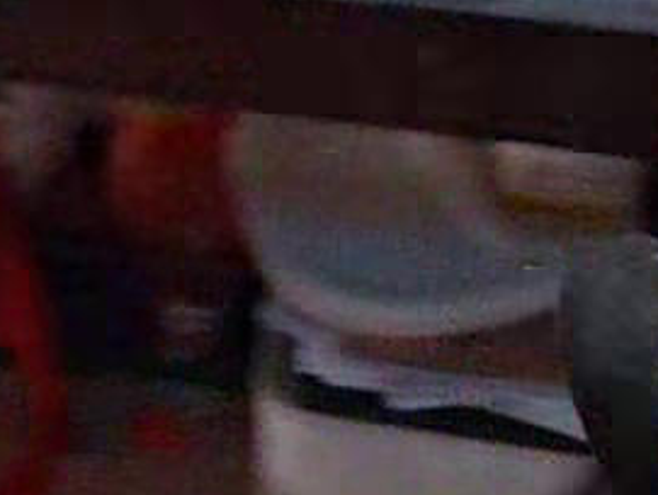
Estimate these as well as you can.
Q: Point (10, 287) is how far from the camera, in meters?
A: 0.872
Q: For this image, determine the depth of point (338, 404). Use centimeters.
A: 90.0
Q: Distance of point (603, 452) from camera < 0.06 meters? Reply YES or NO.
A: NO
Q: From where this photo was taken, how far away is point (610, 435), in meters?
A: 0.094
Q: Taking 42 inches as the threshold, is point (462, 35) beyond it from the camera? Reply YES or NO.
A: NO
